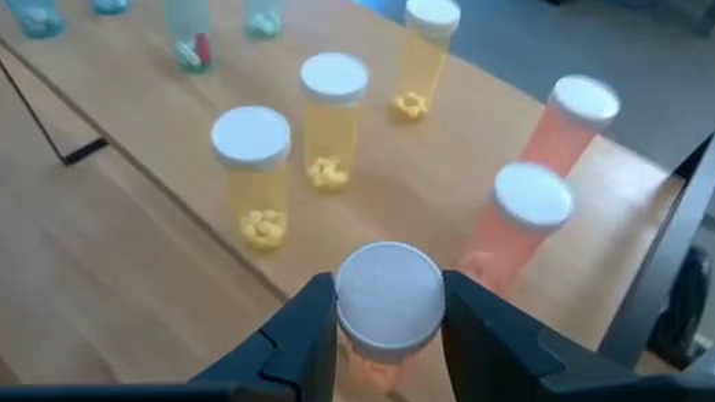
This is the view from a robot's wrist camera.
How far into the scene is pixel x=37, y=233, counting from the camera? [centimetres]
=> 34.7 cm
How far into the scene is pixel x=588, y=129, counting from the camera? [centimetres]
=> 18.1 cm
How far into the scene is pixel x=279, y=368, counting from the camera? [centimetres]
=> 6.1 cm
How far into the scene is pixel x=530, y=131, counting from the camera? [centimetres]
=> 26.3 cm
